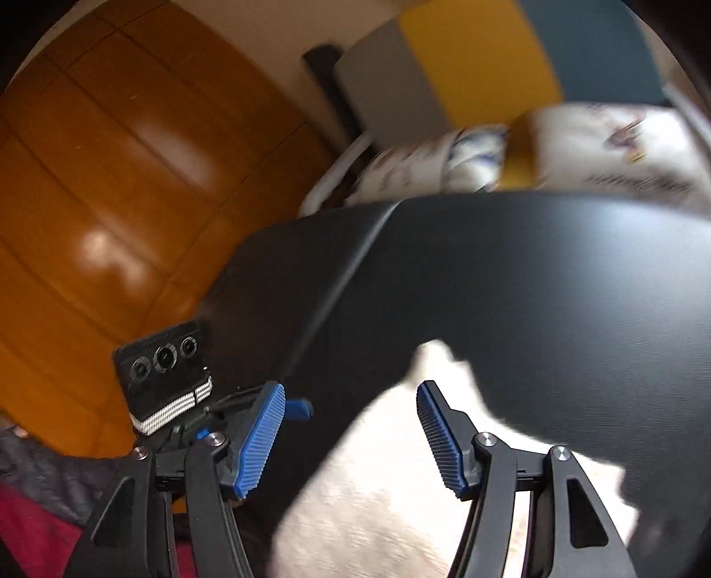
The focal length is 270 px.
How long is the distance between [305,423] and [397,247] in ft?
0.882

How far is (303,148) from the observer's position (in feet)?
4.375

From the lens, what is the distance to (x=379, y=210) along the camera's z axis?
18.81 inches

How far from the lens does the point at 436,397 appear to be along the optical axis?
10.1 centimetres

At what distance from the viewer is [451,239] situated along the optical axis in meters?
0.327

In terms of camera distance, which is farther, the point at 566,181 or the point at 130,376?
the point at 566,181

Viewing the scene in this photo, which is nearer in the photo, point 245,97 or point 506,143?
point 506,143

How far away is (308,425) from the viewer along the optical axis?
30.5 cm

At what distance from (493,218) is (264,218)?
1193mm

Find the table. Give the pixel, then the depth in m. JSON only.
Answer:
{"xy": [533, 289], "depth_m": 0.221}

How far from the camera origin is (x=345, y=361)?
0.328 m

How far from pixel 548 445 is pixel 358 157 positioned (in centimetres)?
107.7

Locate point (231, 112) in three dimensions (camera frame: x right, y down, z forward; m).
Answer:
(-0.585, -0.991, 1.007)

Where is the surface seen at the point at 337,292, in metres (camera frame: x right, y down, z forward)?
(-0.019, -0.029, 0.417)

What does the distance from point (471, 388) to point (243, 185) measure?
1313mm

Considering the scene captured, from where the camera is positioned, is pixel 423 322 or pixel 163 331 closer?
pixel 163 331

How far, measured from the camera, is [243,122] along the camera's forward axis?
106.5 cm

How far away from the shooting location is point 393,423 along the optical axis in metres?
0.224
